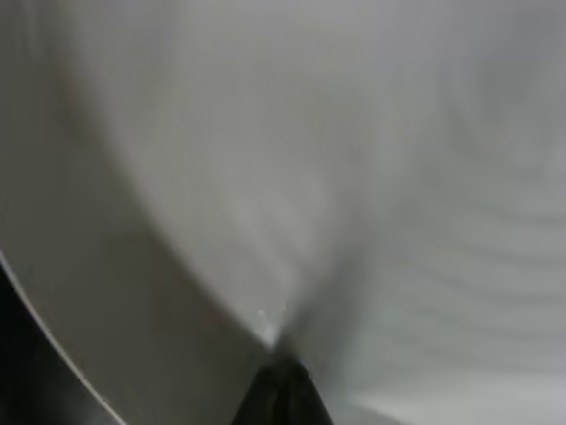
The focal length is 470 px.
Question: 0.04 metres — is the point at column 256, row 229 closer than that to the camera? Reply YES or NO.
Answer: NO

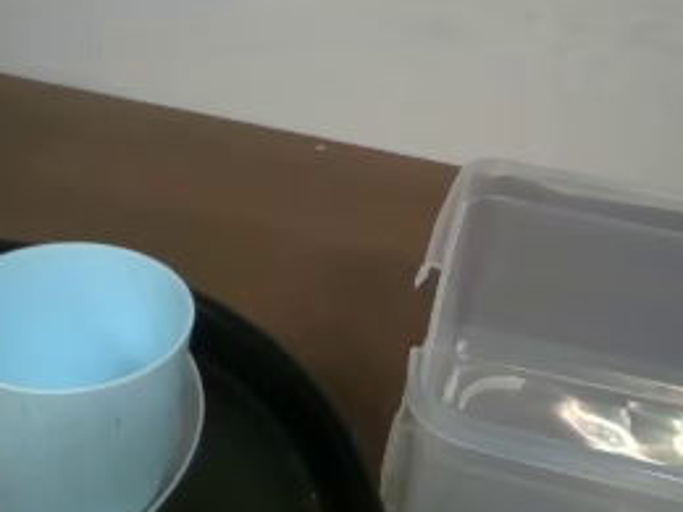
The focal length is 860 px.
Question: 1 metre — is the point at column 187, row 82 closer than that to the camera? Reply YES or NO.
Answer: YES

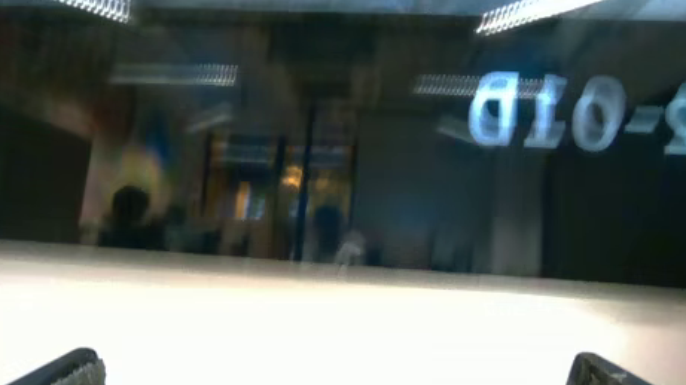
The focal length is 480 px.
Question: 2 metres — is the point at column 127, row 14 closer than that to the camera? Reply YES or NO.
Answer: YES

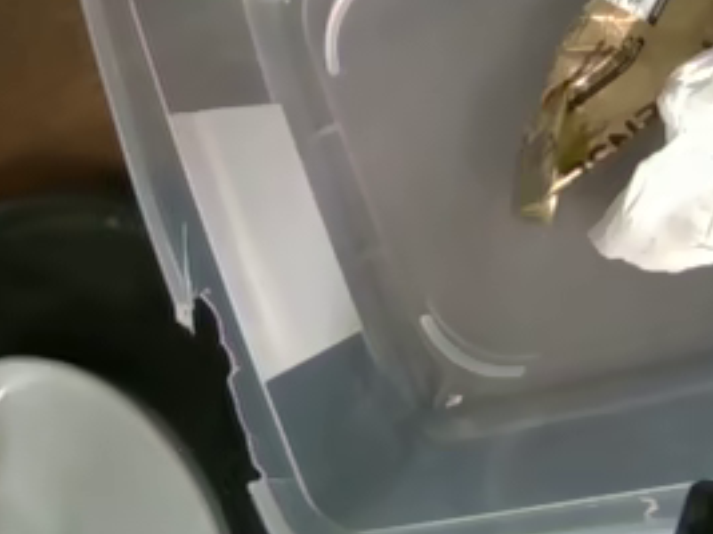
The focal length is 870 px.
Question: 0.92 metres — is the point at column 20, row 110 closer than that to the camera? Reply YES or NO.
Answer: YES

